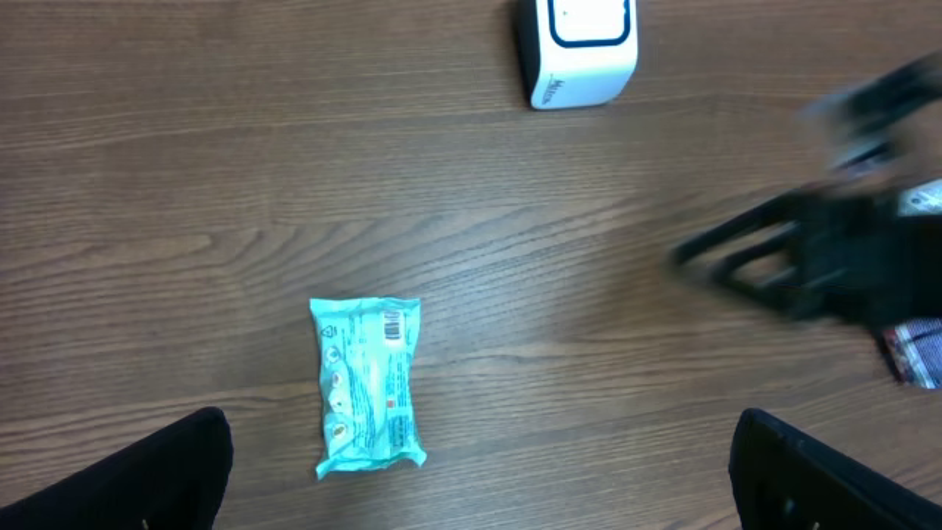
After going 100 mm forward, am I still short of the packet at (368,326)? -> Yes.
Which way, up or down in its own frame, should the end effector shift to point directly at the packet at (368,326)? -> Down.
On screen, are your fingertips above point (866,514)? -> Yes.
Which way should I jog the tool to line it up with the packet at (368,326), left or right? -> left
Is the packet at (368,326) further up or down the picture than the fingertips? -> Up.
